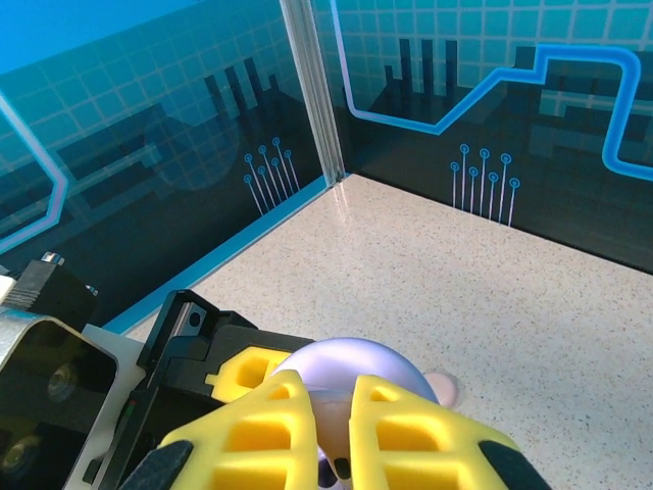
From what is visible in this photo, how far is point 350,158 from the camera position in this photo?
92.1 centimetres

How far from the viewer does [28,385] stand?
0.093 m

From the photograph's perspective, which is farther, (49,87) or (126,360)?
(49,87)

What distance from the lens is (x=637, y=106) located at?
1.531ft

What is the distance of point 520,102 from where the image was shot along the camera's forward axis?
0.564m

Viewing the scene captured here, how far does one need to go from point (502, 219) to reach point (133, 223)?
2.134ft

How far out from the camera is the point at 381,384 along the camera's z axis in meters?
0.084

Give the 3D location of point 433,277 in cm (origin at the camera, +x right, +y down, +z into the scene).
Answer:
(16.8, 4.5, 64.1)

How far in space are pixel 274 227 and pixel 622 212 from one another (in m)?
0.597

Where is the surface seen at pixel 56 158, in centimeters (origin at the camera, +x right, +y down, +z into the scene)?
(-40.5, -13.5, 59.0)

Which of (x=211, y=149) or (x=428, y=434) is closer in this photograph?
(x=428, y=434)

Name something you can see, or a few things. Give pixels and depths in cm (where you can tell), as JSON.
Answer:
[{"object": "case lid", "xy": [347, 365], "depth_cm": 9.8}, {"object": "speckled table", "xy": [490, 296], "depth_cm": 58.8}, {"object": "pale pink earbud", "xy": [441, 386]}, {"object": "metal corner post", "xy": [311, 92], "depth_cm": 83.9}]

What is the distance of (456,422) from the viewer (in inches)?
2.69

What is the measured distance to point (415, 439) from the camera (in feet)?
0.237

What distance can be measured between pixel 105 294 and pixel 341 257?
0.429 metres

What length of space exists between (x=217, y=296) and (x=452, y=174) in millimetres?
477

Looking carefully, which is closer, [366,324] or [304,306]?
[366,324]

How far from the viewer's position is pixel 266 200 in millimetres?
886
